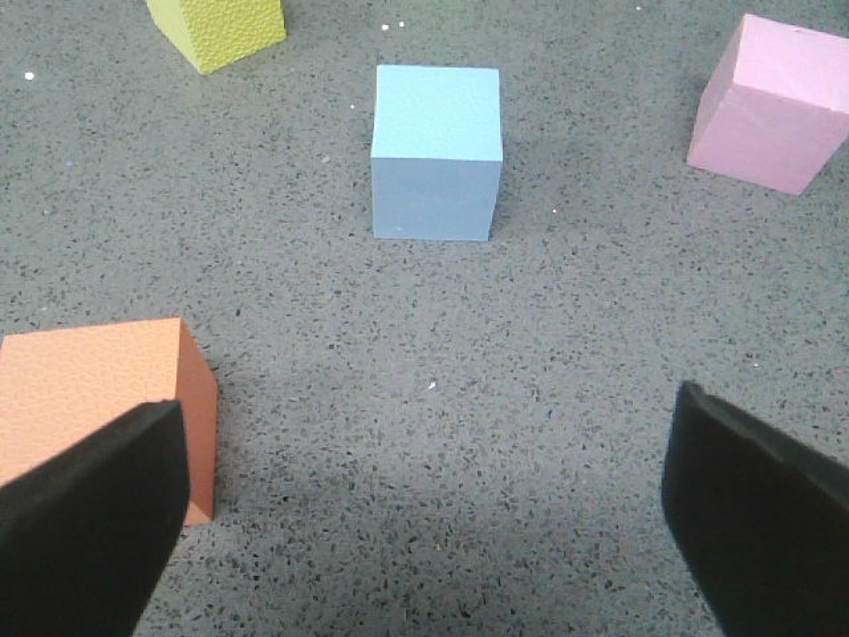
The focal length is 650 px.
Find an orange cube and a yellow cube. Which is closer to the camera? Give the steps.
Orange cube: pixel (69, 381), depth ≈ 22.3 cm
Yellow cube: pixel (214, 32), depth ≈ 37.9 cm
Depths: 22.3 < 37.9
Closer: orange cube
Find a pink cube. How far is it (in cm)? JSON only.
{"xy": [774, 109], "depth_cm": 32.4}
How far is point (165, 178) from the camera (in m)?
0.350
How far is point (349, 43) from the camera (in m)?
0.416
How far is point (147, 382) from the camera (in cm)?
22.4
